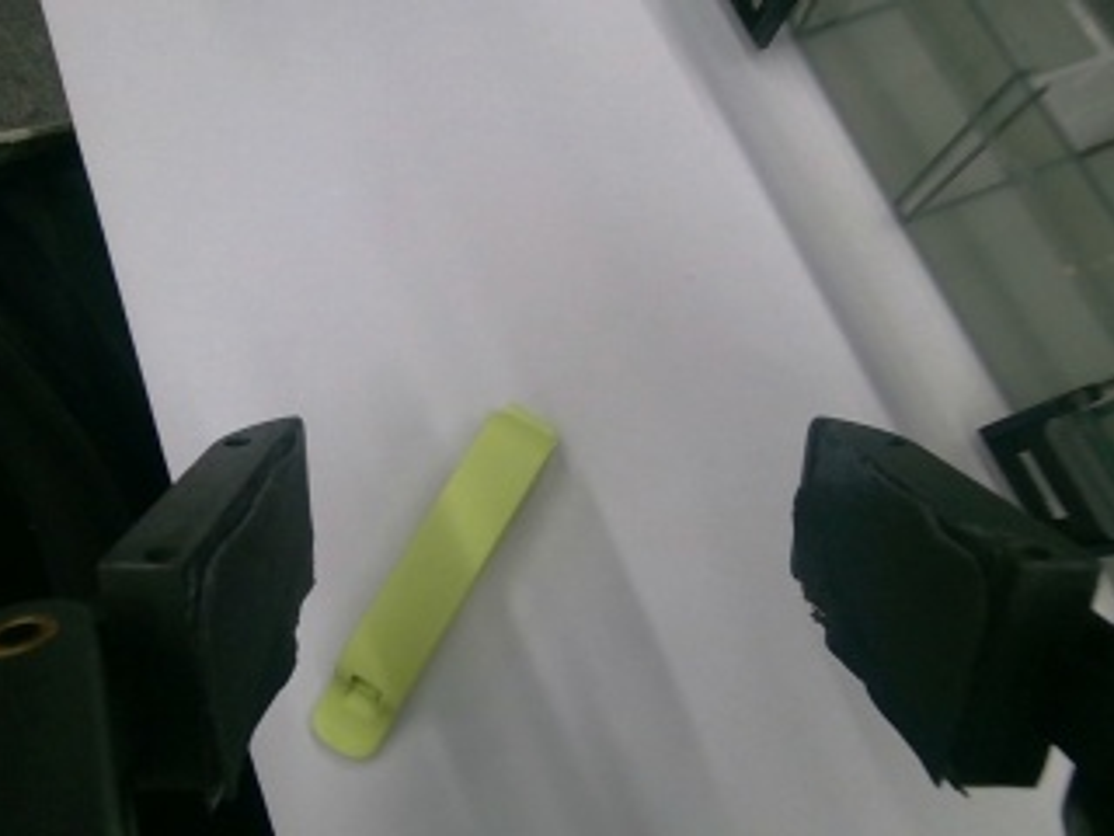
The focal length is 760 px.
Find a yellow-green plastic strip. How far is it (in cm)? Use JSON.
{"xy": [436, 579], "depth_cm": 12.9}
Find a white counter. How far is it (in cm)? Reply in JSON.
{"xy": [447, 210], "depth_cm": 15.9}
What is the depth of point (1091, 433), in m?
0.118
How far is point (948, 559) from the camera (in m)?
0.066
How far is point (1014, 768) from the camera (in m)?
0.063
